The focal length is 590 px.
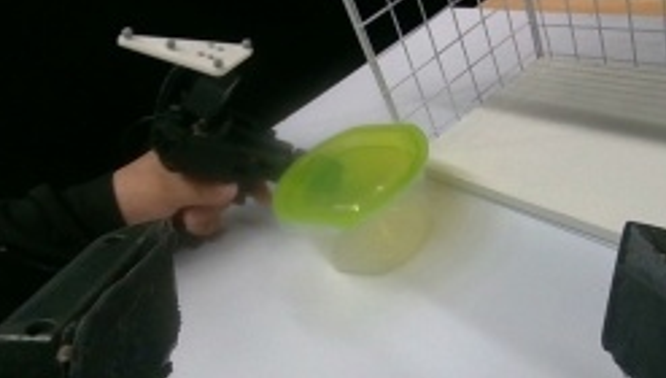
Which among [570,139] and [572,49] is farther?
[572,49]

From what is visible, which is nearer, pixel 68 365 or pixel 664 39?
pixel 68 365

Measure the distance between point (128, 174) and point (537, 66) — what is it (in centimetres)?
33.8

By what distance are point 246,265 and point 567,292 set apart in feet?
0.781

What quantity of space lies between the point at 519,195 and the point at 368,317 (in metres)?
0.121

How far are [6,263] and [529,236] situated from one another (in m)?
0.369

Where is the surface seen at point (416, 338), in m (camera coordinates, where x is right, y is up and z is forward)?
(0.047, -0.084, 0.324)

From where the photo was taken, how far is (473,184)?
1.303 feet

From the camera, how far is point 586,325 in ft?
0.943

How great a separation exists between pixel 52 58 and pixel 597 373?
0.990 meters

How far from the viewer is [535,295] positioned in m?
0.315

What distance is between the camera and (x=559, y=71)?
1.518 feet

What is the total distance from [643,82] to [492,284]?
19.2 centimetres

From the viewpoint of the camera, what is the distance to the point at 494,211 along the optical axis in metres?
0.384

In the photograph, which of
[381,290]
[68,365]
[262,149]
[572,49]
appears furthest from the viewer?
[572,49]

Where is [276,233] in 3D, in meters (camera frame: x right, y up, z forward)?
(-0.045, -0.036, 0.468)

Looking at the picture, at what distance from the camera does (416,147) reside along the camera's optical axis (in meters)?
0.383

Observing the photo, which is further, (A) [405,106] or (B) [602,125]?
(A) [405,106]

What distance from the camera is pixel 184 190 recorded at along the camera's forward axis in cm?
44.1

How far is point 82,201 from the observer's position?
449mm

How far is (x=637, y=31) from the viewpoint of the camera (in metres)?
0.480

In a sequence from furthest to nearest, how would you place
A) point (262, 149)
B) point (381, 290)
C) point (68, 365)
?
point (262, 149), point (381, 290), point (68, 365)

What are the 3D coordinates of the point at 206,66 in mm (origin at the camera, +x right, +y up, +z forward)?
(-83, 80, 389)
